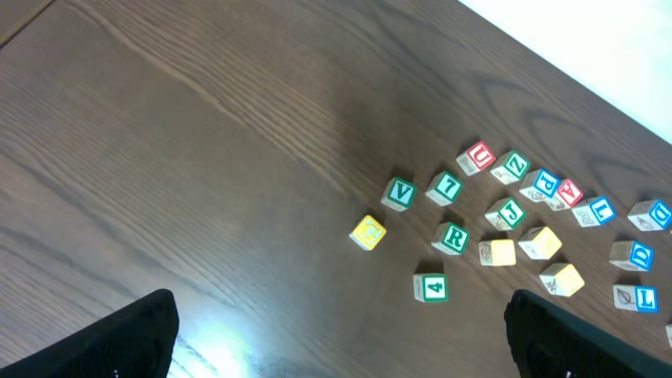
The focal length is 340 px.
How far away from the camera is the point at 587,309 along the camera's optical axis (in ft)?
1.449

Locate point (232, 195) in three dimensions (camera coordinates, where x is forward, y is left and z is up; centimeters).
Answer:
(41.3, 12.8, -0.8)

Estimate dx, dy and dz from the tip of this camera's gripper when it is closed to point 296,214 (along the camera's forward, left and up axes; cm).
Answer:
(32.3, 5.0, 0.3)

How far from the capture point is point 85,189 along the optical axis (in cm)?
39.3

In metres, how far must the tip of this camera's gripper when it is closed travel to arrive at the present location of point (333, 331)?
0.330

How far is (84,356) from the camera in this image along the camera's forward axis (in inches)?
2.46

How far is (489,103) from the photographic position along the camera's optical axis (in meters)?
0.484

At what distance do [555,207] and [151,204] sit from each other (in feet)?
1.689

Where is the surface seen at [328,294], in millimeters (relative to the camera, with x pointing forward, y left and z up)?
(405, 12, -125)

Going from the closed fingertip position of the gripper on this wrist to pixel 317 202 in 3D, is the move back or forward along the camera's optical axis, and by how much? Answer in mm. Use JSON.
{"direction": "forward", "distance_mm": 329}

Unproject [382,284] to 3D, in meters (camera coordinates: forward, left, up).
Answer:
(0.415, -0.054, -0.115)

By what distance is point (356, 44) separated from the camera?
0.475m

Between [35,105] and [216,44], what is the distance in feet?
0.743

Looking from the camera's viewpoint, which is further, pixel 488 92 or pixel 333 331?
pixel 488 92

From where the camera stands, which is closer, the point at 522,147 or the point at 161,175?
the point at 161,175

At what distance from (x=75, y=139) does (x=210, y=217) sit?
0.188 m

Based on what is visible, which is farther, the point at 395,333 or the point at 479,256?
the point at 479,256

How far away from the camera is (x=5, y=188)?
382 millimetres

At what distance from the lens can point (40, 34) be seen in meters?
0.422

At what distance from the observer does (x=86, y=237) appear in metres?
0.383

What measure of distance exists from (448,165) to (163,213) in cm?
36.3

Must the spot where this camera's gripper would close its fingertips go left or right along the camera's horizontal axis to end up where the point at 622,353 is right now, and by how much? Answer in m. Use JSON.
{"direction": "right", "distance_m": 0.052}

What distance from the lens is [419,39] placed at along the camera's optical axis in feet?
1.607

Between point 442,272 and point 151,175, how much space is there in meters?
0.374

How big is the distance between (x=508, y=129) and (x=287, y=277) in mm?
363
